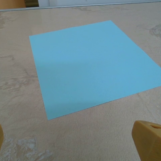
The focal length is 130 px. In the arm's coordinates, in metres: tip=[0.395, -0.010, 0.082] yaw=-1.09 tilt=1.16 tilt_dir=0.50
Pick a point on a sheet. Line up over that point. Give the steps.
Sheet: pixel (95, 63)
Spot straight below the gripper: (68, 149)
Error right in the picture ≈ 0.046 m
Error up in the picture ≈ 0.132 m
Picture right, in the arm's axes = (cos(yaw), sin(yaw)) = (cos(-1.09), sin(-1.09)) = (0.462, -0.887)
Picture up, in the arm's axes = (-sin(yaw), cos(yaw)) = (0.887, 0.462)
Move = error right * picture right + error up * picture up = 0.046 * (0.462, -0.887) + 0.132 * (0.887, 0.462) = (0.138, 0.020) m
Target = tip + move = (0.395, -0.010) + (0.138, 0.020) = (0.533, 0.010) m
Distance to move = sqrt(0.138^2 + 0.020^2) = 0.139 m
Lined up to begin with (within 0.02 m)? 0.139 >= 0.02, so no
